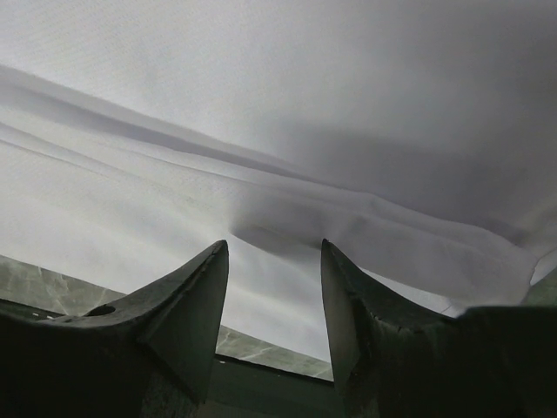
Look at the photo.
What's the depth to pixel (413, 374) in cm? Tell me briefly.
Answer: 4.9 centimeters.
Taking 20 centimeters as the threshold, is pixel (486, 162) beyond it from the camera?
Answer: no
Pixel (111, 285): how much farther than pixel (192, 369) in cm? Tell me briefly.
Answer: 11.8 centimeters, approximately.
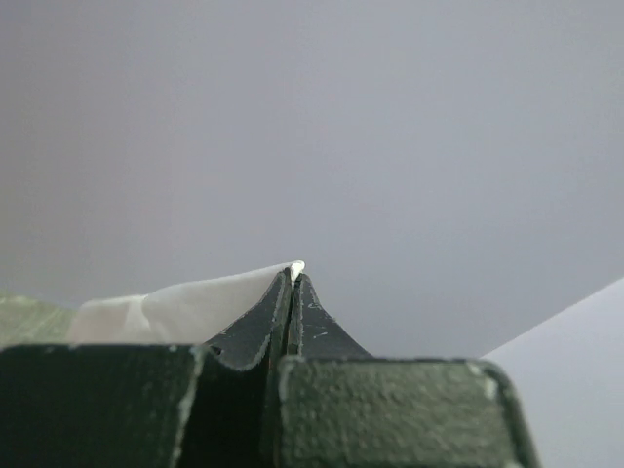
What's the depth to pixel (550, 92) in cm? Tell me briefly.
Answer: 49.9 centimeters.
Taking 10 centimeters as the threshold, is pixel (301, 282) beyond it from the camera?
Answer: yes
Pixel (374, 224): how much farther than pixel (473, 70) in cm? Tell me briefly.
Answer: 15.3 centimeters, approximately.
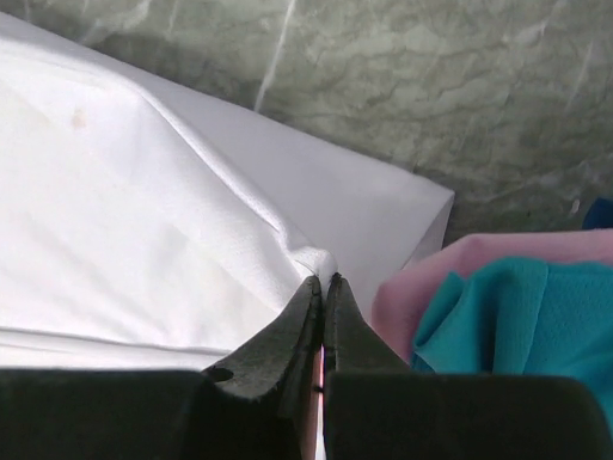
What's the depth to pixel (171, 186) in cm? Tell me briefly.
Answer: 20.0 centimeters.
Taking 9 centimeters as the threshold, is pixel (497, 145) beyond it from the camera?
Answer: yes
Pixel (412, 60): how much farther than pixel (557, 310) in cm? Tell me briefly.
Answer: 8.1 centimeters, approximately.
